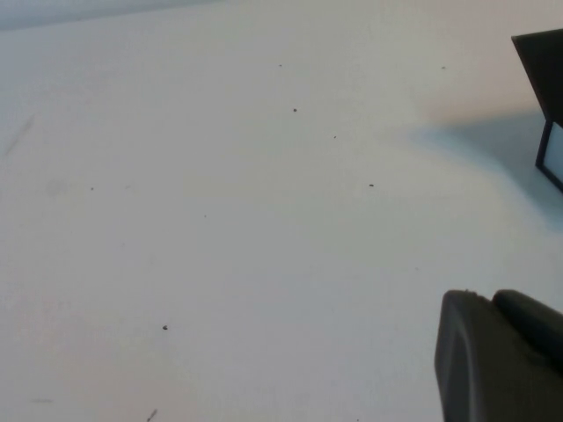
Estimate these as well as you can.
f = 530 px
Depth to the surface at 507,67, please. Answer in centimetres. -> It's 46.7 centimetres away.
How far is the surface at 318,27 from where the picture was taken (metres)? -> Somewhere near 0.593 metres.
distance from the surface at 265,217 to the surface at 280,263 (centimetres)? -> Close to 4.6 centimetres.
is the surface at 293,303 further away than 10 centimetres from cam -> yes
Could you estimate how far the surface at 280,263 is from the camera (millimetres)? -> About 321 millimetres.
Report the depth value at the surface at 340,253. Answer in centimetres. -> Close to 32.0 centimetres.
